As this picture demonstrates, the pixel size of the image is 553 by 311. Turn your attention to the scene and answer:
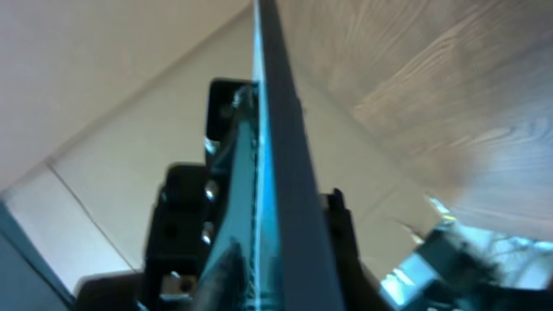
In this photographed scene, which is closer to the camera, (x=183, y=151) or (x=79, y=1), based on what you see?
(x=79, y=1)

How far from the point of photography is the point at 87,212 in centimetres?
87.6

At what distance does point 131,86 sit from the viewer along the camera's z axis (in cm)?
84.2

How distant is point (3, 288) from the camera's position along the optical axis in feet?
8.72

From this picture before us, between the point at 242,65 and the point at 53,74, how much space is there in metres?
0.45

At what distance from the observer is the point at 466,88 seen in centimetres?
48.4

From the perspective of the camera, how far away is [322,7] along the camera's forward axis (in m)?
0.63

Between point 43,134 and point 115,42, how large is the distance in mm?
256

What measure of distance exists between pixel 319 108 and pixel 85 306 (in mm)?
840

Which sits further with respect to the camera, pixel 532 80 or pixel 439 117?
pixel 439 117

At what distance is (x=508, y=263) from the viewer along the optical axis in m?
2.99

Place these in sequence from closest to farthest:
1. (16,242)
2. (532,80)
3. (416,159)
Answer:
(532,80), (416,159), (16,242)

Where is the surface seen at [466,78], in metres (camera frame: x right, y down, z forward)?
(0.266, -0.107, 0.469)

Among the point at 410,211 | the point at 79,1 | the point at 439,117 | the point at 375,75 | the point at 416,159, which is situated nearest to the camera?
the point at 79,1

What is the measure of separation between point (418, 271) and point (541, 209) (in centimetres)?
342.4

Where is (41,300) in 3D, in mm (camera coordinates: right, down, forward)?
(-1684, 1044, 2681)

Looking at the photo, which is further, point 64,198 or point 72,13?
point 64,198

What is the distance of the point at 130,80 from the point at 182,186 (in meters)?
0.72

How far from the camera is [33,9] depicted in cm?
47.4

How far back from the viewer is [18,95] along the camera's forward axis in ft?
1.95

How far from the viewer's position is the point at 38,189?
0.86 meters

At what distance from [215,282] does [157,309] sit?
0.10m

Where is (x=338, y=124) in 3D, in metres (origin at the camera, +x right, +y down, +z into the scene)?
(0.177, -0.089, 0.982)
